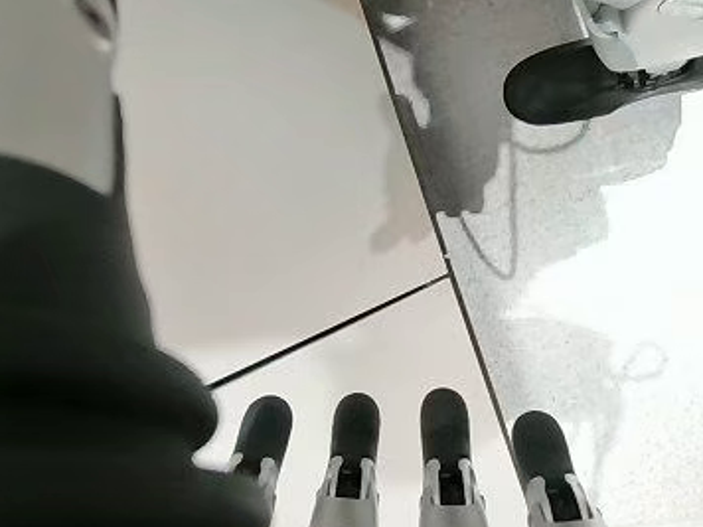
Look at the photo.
Q1. Estimate the camera's range to the surface at [328, 18]. Measure in cm.
A1. 47.0

Q2. At what distance from the camera does the surface at [538, 131] appear? Measure in cm.
A2. 57.8

Q3. Tell me the distance from the viewpoint to the surface at [230, 233]. Measure in cm.
A3. 27.4

